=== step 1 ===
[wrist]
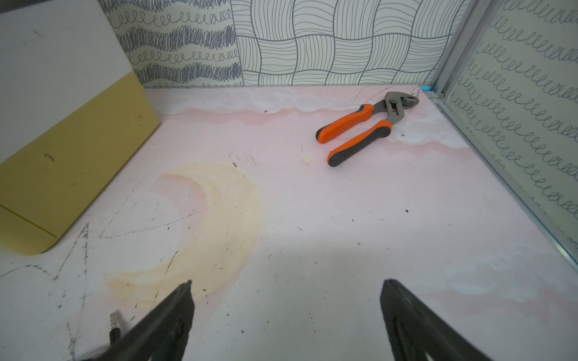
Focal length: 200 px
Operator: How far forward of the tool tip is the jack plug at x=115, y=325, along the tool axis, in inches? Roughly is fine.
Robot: about 1in
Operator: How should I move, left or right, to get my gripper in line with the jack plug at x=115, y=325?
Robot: left
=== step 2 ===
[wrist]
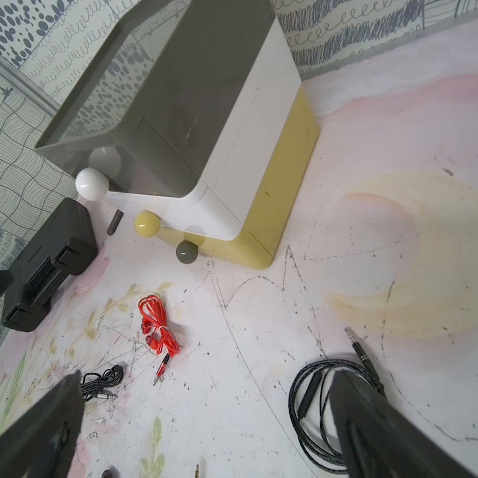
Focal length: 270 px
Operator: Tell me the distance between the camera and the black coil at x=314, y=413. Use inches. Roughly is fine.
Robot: about 9in
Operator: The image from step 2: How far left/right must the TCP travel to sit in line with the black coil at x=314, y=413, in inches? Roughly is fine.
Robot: right: 4in
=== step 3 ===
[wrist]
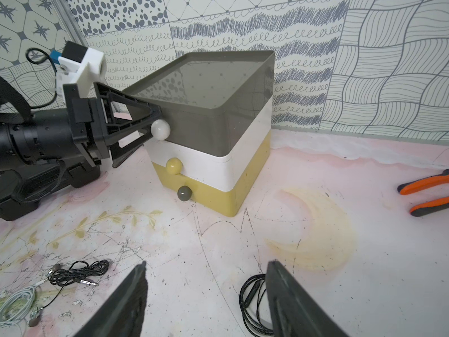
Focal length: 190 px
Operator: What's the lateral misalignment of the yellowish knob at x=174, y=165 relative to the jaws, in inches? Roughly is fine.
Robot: left: 2in
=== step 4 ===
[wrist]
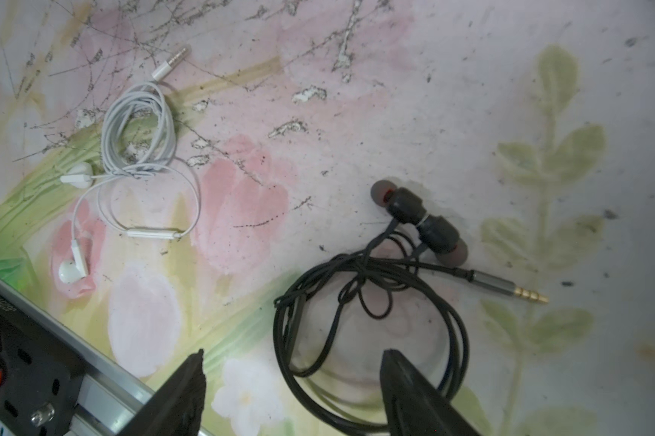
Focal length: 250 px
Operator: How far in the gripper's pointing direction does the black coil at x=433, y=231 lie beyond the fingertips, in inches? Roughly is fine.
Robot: about 1in
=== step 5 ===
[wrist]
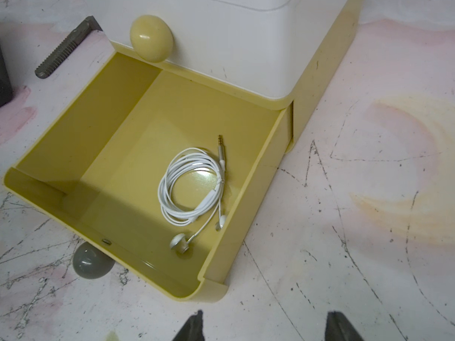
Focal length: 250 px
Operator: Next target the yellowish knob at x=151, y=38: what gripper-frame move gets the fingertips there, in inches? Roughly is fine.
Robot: left: 3in; up: 4in; forward: 5in
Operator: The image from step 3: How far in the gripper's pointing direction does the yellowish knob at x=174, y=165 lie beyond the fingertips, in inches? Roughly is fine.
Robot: about 9in
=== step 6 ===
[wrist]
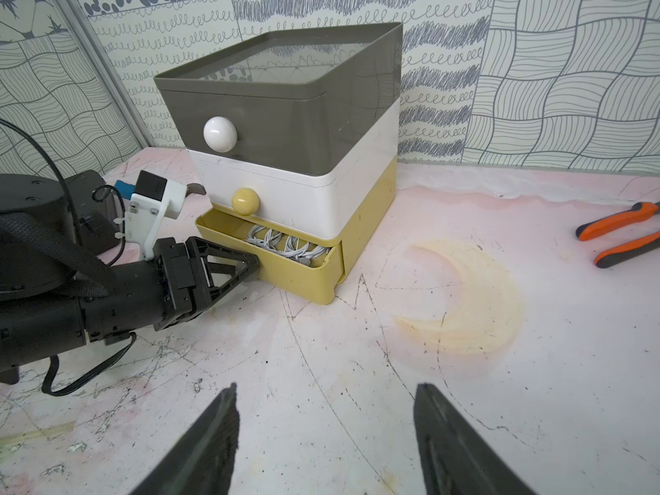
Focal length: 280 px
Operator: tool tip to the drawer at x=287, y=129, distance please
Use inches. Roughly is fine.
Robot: about 7in
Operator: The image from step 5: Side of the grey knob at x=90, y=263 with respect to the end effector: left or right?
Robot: left
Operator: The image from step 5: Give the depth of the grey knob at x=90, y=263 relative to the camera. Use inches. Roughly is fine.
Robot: about 7in
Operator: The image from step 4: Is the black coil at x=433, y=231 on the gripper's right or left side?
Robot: right
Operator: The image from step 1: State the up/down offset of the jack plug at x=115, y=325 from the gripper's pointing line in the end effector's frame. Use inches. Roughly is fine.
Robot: down: 3in
